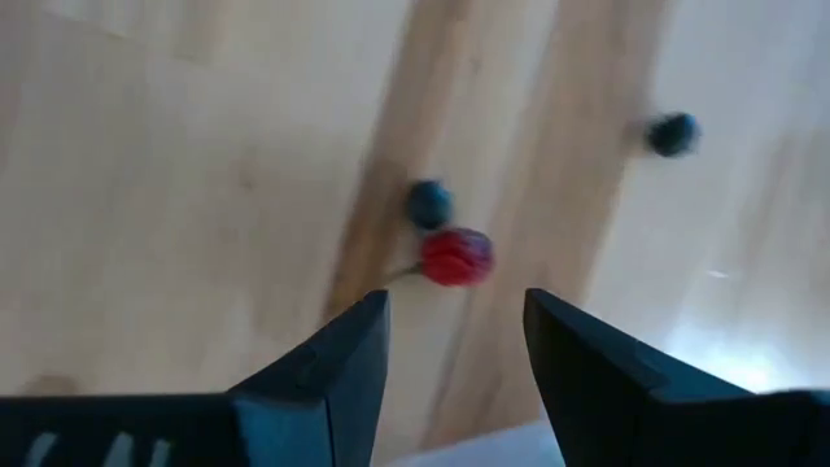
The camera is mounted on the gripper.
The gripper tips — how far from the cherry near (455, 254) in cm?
2.0
